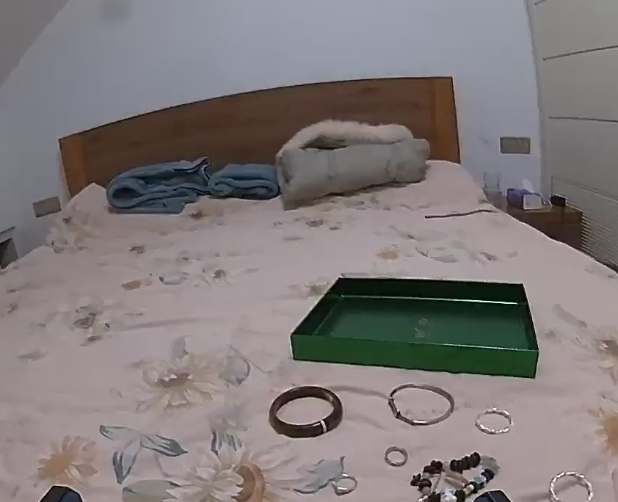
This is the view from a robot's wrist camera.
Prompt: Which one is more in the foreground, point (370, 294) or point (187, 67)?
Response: Point (370, 294) is nearer.

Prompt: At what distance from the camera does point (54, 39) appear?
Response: Around 1.90 metres.

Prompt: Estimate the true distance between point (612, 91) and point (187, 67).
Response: Just about 1.81 metres.

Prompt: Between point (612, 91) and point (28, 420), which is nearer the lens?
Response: Point (28, 420) is closest.

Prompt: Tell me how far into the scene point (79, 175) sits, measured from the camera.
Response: Roughly 2.05 metres from the viewpoint.

